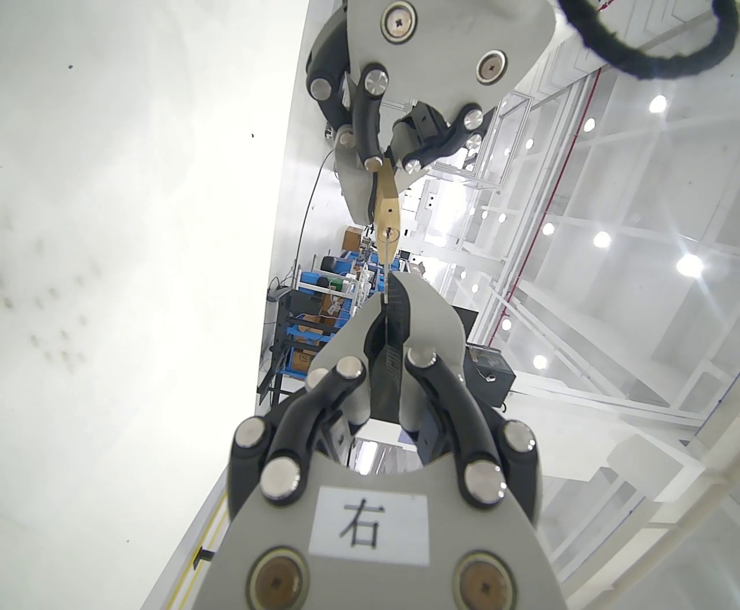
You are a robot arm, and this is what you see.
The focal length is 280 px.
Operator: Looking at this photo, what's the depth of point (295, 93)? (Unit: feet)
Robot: 6 feet
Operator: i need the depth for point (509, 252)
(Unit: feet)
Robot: 22 feet
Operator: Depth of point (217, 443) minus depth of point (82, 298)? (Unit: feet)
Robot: 1 foot
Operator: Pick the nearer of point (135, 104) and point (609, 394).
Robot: Point (135, 104)
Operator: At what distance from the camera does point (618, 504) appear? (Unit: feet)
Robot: 16 feet
